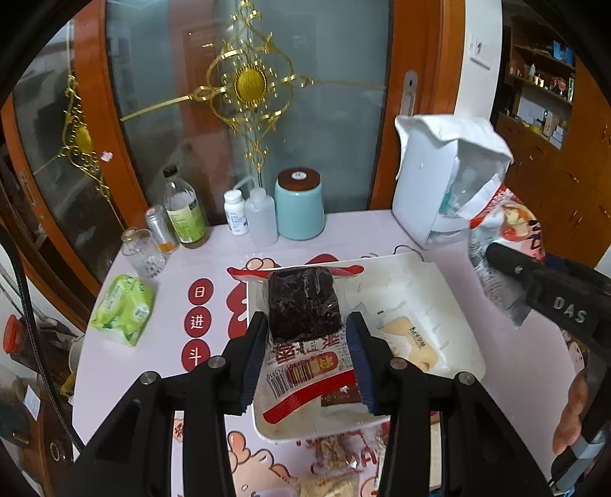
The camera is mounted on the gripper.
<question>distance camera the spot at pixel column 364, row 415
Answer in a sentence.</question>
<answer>The spot at pixel column 364, row 415 lies at roughly 27.0 centimeters from the camera.</answer>
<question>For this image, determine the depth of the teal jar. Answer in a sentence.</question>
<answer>The distance between the lens and the teal jar is 45.6 centimeters.</answer>
